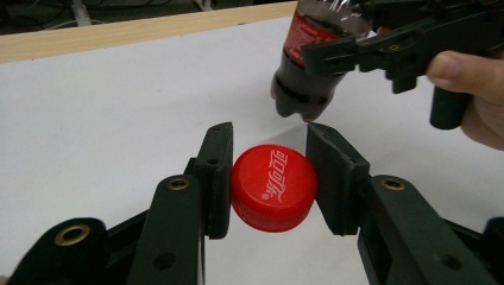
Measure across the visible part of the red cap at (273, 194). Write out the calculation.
Physical span ≈ 3.2 cm
Edges: (273, 145), (273, 232)
Span in the image = 232 - 145 = 87 px
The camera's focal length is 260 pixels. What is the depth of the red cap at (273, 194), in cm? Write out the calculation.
Distance from the camera = focal length * physical span / span in the image = 260 * 3.2 / 87 = 9.6 cm
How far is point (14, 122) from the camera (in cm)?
26.4
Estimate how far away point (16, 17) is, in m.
1.187
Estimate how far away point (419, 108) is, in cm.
41.1
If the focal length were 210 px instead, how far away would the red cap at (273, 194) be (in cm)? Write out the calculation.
Distance from the camera = focal length * physical span / span in the image = 210 * 3.2 / 87 = 7.7 cm
